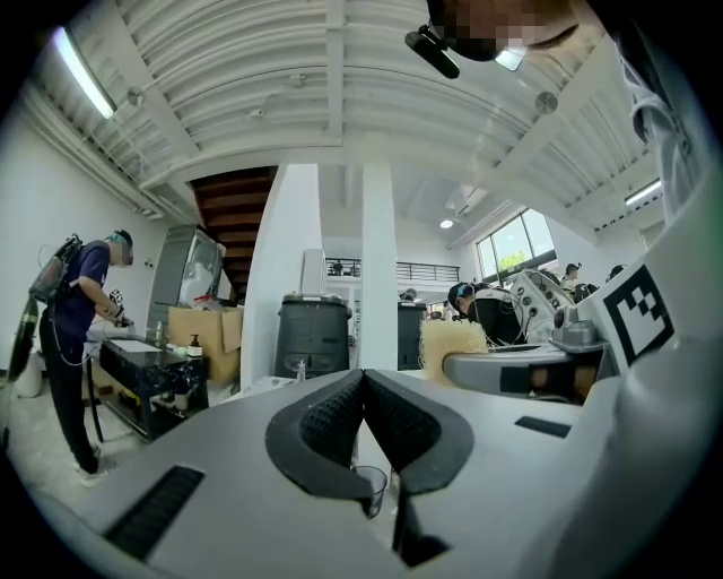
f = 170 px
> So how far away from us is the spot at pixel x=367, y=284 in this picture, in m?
1.056 metres or so.
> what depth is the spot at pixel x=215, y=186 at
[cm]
Around 167.4 centimetres.
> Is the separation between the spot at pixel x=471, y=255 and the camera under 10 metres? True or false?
true
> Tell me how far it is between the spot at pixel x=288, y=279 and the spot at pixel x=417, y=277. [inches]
~203.5 inches
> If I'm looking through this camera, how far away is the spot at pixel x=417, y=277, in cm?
The spot at pixel x=417, y=277 sits about 613.9 centimetres away.
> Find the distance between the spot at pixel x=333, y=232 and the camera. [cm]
About 523.7 centimetres from the camera.
